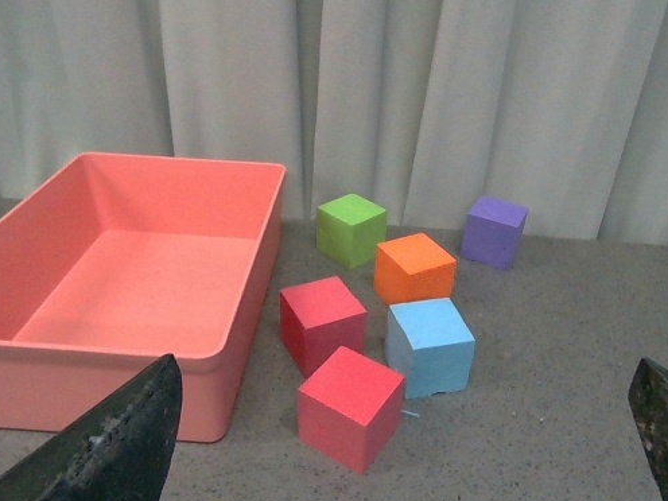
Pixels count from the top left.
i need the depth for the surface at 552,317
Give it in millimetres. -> 573
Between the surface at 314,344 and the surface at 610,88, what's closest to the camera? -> surface at 314,344
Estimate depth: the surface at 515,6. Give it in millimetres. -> 585
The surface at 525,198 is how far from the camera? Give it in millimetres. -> 709
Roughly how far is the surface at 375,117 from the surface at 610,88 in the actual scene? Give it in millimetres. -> 275
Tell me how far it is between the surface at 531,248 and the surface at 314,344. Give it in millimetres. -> 371
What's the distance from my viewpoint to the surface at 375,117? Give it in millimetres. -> 661
